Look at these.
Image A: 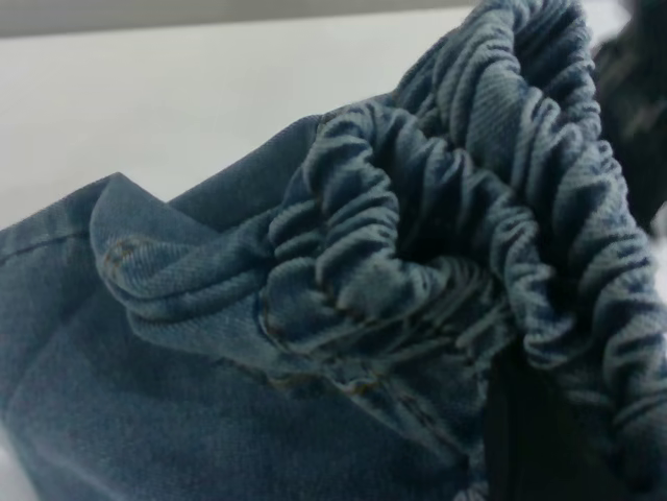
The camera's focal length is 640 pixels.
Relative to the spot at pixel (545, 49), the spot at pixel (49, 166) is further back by 215 millimeters.
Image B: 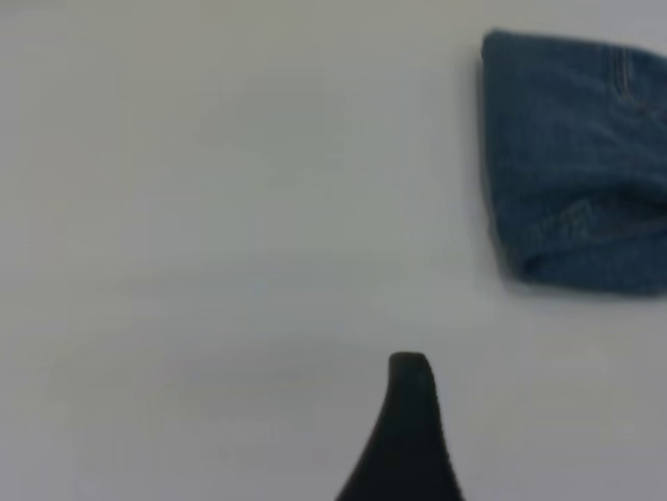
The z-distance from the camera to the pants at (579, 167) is 535 millimeters.
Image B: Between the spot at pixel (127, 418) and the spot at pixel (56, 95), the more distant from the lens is the spot at pixel (56, 95).
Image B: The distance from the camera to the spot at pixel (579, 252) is 498 millimeters.
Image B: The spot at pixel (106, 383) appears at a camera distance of 447 millimeters.
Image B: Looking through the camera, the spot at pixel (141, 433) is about 432 millimeters away.
